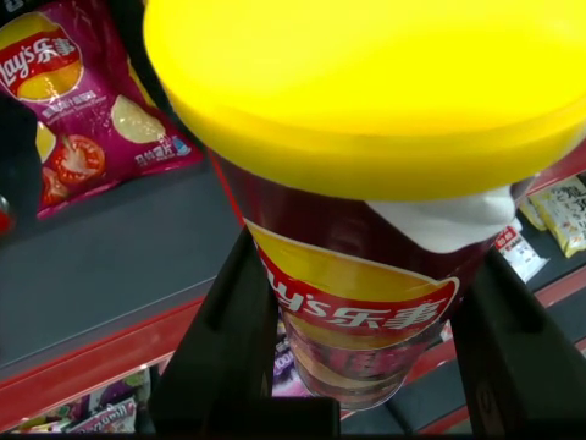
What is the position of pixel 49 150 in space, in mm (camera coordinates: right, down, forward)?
(-232, -66, 400)

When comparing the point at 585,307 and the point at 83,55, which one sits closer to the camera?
the point at 83,55

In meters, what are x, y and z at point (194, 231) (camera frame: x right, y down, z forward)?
(-0.088, 0.011, 0.369)

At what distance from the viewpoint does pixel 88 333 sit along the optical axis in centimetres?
31.8

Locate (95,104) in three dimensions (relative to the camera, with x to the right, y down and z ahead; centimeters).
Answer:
(-18.2, -10.7, 38.6)

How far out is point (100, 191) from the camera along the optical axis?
16.69 inches

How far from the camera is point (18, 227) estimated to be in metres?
0.42

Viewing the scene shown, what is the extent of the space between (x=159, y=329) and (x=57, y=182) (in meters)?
0.19

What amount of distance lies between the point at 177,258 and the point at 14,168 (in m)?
0.27

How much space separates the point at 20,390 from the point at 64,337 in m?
0.05

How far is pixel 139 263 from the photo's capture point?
35.7 centimetres

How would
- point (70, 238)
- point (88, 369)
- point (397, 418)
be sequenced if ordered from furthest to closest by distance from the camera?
point (397, 418)
point (70, 238)
point (88, 369)

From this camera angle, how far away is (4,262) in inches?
15.45

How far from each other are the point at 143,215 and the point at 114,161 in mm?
60

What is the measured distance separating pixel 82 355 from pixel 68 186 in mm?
174

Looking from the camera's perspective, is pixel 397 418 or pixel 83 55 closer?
pixel 83 55

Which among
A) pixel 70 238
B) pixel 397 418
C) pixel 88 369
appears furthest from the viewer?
pixel 397 418

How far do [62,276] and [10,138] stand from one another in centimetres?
23.2

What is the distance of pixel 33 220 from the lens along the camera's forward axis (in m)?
0.42

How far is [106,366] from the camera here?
32.0cm

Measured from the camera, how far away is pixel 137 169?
1.374 feet

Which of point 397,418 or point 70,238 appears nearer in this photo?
point 70,238

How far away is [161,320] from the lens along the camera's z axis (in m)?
0.31
